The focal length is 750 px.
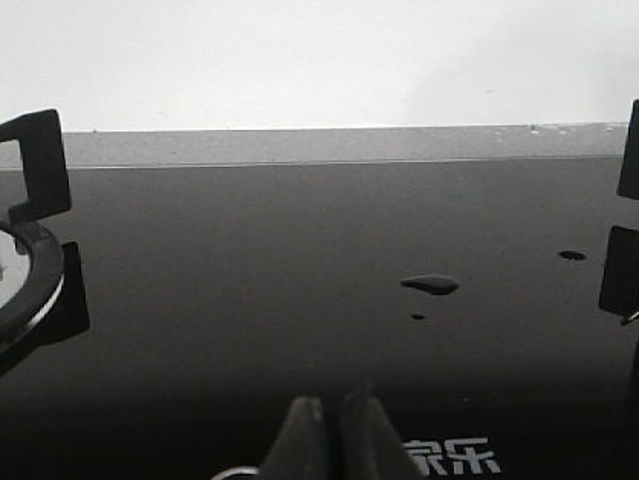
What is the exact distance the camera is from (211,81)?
0.534m

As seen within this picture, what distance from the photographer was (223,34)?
522 mm

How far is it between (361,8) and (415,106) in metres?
0.082

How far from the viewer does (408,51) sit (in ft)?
1.767

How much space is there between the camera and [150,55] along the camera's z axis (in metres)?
0.523

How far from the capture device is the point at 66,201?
363 millimetres

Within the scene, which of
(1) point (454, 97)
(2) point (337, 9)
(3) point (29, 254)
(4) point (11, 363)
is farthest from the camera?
(1) point (454, 97)

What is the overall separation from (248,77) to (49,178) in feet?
0.703

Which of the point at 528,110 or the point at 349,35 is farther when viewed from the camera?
the point at 528,110

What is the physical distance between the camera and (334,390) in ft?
0.838

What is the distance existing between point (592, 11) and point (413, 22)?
132 mm

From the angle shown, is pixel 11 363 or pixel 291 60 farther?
pixel 291 60

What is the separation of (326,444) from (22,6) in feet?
1.600

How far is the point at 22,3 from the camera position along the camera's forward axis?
502 millimetres

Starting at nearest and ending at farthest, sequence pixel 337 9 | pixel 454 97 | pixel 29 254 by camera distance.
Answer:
pixel 29 254, pixel 337 9, pixel 454 97

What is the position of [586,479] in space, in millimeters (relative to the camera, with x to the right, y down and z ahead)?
(76, 68, 214)

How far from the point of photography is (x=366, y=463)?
0.276ft

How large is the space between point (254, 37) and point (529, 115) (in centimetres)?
21.5

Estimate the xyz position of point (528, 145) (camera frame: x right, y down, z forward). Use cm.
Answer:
(14.3, -6.5, 51.2)

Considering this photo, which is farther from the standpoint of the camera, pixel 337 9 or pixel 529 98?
pixel 529 98

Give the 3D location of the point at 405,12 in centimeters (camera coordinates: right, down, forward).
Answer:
(6.1, -16.0, 52.8)

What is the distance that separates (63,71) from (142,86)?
53 millimetres

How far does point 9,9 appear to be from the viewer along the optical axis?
50.3cm
